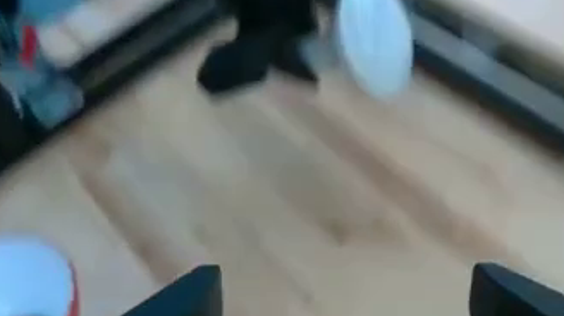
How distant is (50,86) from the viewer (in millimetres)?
636

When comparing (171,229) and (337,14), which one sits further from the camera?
(171,229)

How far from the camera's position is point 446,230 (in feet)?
1.507

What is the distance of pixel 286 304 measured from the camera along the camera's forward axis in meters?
0.452

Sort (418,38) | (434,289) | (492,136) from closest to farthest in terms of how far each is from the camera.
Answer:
(434,289), (492,136), (418,38)

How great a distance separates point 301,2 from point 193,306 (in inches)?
15.80

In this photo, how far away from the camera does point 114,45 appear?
2.233 ft

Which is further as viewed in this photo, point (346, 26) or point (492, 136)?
point (492, 136)

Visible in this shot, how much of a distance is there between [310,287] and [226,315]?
7.3 cm

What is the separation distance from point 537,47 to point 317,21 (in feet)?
0.775

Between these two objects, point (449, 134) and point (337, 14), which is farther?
point (449, 134)

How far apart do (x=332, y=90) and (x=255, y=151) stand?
10.4 cm

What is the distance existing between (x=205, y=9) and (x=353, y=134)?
263mm

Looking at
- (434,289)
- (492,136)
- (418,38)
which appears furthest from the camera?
(418,38)

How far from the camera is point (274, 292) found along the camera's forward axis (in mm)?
461

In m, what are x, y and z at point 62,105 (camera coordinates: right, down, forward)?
(-0.235, -0.056, 0.622)

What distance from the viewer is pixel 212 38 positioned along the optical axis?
67.2 centimetres

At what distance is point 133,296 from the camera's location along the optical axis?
48.9 centimetres

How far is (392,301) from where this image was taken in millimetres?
433

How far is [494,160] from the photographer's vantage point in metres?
0.490

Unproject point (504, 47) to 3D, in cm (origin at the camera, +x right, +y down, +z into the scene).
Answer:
(23.2, -11.5, 58.0)

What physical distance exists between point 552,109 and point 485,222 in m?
0.130

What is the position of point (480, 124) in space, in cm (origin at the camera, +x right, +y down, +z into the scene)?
(18.5, -3.1, 51.6)
